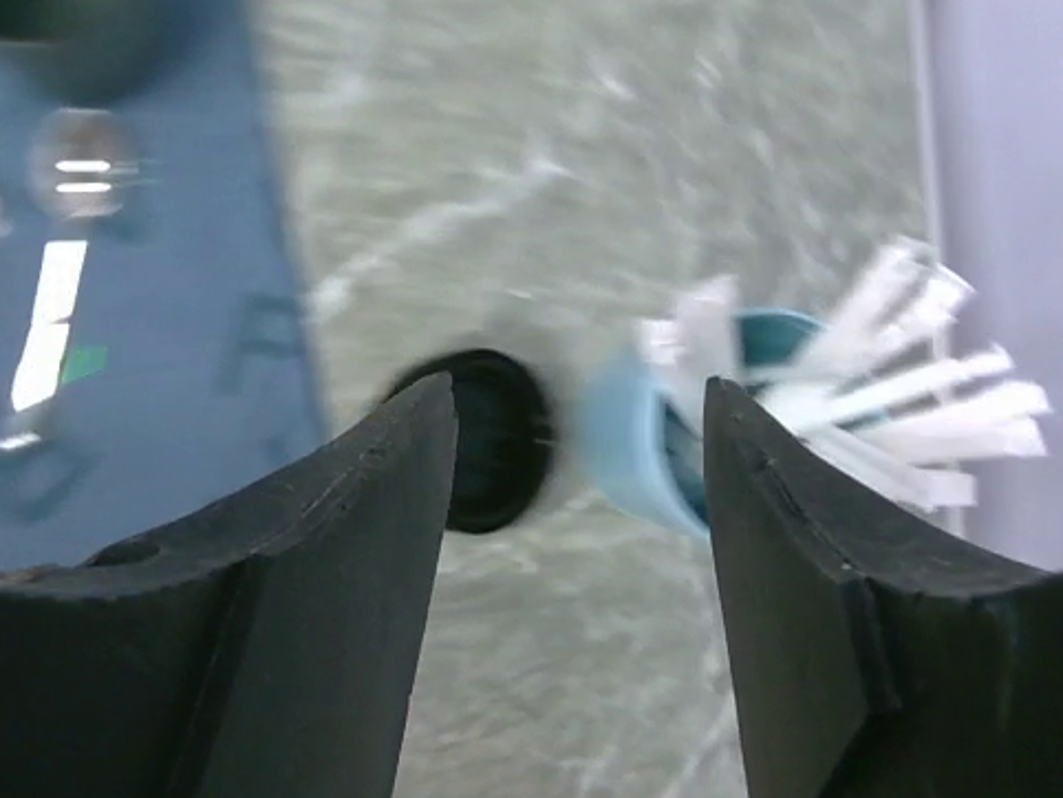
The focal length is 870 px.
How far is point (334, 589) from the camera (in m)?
0.087
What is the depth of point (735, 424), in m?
0.120
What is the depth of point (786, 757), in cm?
8.1
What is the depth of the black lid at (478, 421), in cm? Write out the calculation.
True size ≈ 8.8 cm
Opposite edges: (449, 353), (520, 515)
Size in pixels = √((520 - 449)² + (515 - 353)²) = 177 px
Distance from the camera = focal length × true size / size in pixels = 870 × 8.8 / 177 = 43.3 cm
